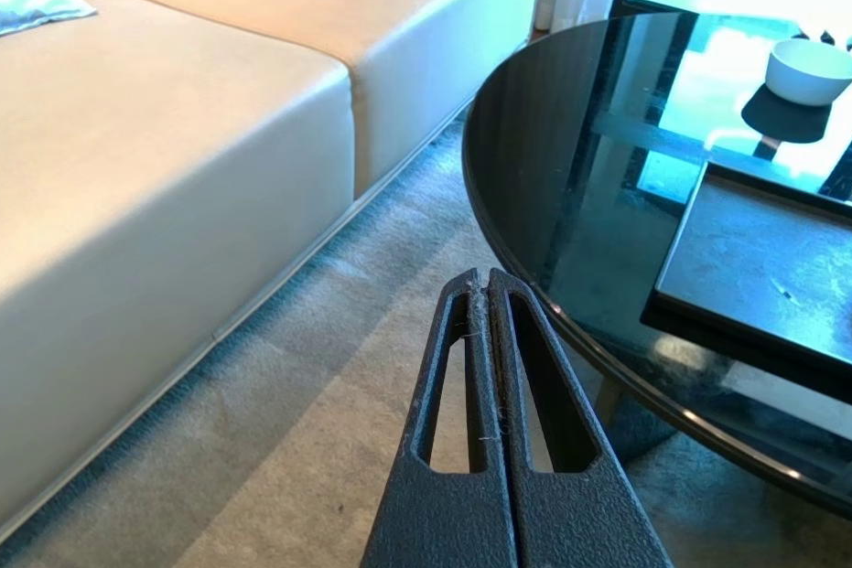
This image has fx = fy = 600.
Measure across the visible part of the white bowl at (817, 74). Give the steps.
Real size ~ 10.6 cm
Endpoints: (768, 62), (849, 83)
Apparent size = sqrt((849 - 768)**2 + (83 - 62)**2) = 84 px
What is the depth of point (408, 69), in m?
1.099
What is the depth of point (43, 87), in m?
0.766
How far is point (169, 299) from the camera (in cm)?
75.4
